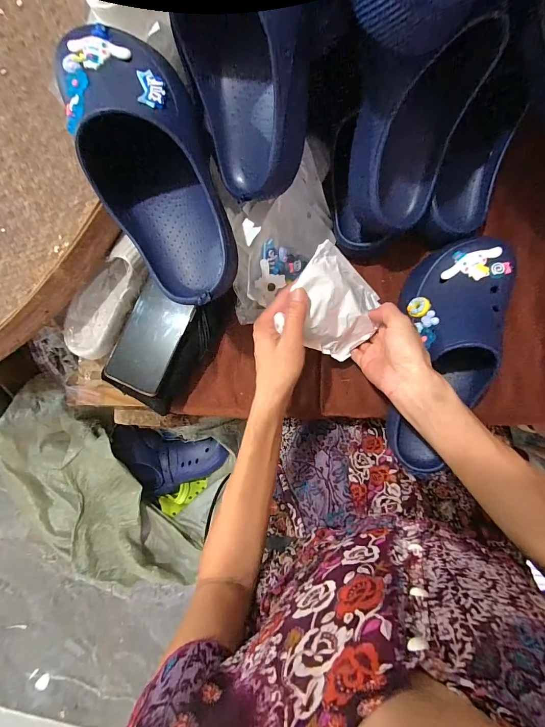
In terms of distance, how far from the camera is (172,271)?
339mm

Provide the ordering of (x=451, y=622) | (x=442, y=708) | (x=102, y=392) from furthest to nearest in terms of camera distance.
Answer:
(x=102, y=392), (x=451, y=622), (x=442, y=708)

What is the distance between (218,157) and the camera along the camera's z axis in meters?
0.346

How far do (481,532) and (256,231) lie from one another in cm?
45.8

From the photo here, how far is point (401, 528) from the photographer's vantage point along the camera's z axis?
33.8 cm

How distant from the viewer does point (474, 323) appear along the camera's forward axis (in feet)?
1.176

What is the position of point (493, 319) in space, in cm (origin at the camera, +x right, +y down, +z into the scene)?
(23.9, -4.7, 35.8)

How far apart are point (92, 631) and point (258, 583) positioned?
55.21 inches

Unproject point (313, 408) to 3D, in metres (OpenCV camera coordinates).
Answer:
(0.056, 0.062, 0.454)

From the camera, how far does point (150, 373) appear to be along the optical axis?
436 mm

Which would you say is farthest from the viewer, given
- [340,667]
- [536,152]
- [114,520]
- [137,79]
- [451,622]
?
[114,520]

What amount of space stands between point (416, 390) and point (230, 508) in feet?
0.742

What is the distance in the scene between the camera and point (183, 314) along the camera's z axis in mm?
435

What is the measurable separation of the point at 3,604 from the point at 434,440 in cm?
198.8

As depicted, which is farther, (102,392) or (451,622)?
(102,392)

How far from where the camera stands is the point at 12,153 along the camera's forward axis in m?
0.542

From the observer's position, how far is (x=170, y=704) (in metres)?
0.213

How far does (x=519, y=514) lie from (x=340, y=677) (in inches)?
8.87

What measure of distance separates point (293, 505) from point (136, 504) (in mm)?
653

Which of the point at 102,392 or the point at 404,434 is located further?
the point at 102,392

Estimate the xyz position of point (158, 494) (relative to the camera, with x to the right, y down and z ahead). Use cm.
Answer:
(-34.8, 39.9, 100.8)

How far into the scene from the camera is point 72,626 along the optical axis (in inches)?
51.83

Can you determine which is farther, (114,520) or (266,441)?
(114,520)
